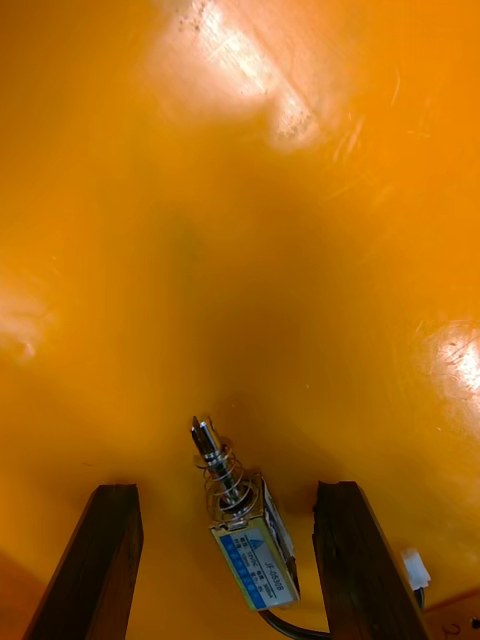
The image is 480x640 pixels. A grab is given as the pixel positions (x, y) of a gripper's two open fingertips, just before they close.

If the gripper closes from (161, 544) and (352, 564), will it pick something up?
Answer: Yes

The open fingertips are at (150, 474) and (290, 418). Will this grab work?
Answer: No

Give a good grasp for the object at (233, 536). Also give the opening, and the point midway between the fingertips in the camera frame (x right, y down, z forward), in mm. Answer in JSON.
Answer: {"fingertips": [[177, 520], [314, 480]], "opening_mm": 37, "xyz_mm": [3, 48, 98]}

